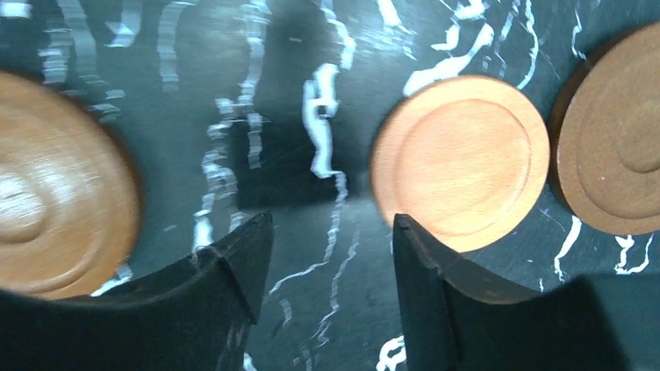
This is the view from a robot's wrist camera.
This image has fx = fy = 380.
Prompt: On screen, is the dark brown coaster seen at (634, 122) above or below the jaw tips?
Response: The dark brown coaster seen at (634, 122) appears above the jaw tips in the picture.

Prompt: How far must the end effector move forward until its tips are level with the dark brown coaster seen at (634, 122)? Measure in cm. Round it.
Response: The dark brown coaster seen at (634, 122): 6 centimetres.

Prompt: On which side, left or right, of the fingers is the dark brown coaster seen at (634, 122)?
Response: It's right for the dark brown coaster seen at (634, 122).

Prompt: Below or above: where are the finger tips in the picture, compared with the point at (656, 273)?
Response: In the picture, the finger tips are above the point at (656, 273).

